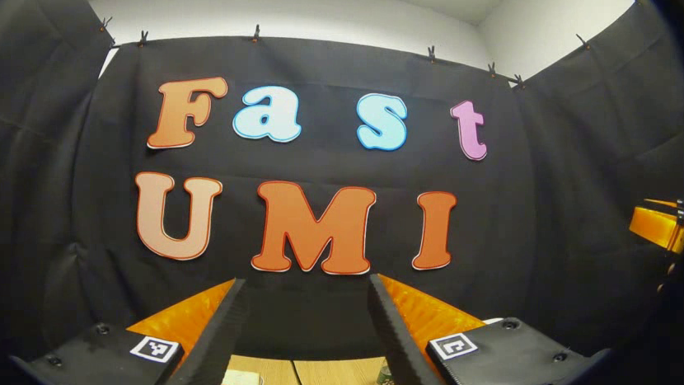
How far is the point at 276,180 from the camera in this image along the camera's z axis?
777 mm

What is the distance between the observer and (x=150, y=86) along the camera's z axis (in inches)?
29.49

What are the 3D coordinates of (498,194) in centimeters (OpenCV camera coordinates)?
(63.3, 2.9, 93.0)

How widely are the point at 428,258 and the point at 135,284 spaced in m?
0.997

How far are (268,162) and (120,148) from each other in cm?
55.5

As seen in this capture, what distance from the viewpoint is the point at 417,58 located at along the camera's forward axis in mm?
1064

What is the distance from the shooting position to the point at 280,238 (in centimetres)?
75.3

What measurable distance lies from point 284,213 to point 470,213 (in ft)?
2.156

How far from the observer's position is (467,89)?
104.9 centimetres

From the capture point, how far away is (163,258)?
678 mm

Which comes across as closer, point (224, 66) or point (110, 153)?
point (110, 153)

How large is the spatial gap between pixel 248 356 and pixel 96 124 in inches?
43.89

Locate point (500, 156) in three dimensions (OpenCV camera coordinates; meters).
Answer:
(0.684, -0.147, 0.969)

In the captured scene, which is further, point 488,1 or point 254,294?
point 488,1

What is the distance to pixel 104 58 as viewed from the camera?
683 millimetres

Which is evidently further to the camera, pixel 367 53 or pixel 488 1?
pixel 488 1

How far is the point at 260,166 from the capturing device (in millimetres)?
778
